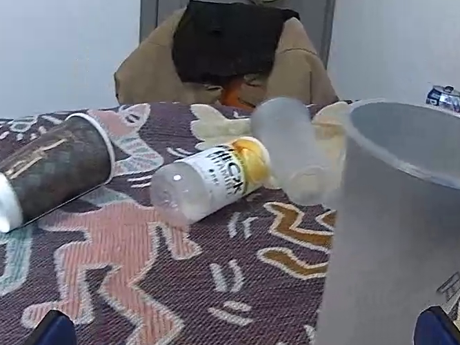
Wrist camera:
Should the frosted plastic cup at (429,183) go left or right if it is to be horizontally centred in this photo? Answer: Left.
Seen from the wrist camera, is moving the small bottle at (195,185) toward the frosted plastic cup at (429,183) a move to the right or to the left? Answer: Right.
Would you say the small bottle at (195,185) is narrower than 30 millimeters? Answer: No.
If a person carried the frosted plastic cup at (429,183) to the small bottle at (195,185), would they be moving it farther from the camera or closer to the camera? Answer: Farther.
